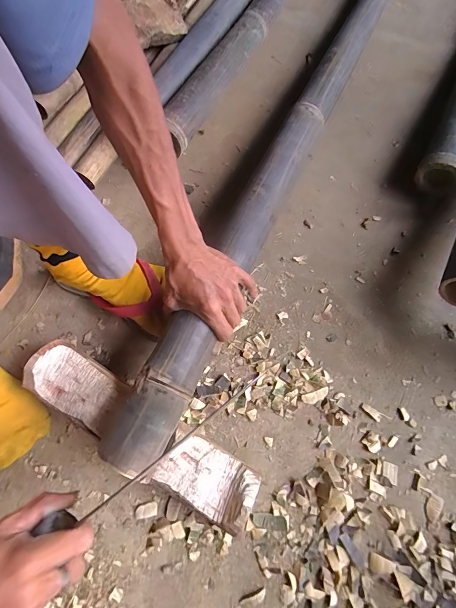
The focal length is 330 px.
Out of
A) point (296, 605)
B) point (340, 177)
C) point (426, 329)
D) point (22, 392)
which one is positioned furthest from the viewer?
point (340, 177)

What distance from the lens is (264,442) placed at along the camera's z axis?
447mm

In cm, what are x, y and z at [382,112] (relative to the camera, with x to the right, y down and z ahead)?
(29.7, -37.2, 60.1)

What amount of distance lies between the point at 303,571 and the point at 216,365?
24.4 cm

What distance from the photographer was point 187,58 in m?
0.606

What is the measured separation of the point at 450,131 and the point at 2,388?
28.62 inches

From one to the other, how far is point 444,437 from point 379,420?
3.16 inches

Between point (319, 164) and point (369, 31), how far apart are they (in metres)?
0.266

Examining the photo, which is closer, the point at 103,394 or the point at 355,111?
the point at 103,394

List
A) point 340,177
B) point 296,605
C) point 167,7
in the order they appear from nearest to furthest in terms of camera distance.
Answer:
1. point 296,605
2. point 340,177
3. point 167,7

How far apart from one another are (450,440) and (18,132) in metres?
0.549

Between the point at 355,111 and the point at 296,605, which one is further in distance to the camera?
the point at 355,111

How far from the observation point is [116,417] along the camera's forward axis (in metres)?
0.357

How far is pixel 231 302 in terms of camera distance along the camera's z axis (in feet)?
1.281

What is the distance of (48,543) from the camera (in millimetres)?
272

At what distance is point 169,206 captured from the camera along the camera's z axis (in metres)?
0.341

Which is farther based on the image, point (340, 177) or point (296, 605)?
point (340, 177)

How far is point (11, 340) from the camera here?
48.3 cm

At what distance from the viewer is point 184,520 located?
16.46 inches

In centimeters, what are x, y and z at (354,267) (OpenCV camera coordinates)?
(19.7, -6.1, 51.1)

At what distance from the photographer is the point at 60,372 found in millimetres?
422

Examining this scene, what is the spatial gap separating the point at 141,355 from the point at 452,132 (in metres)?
0.573

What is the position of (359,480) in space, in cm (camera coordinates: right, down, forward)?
(16.0, 21.2, 43.0)
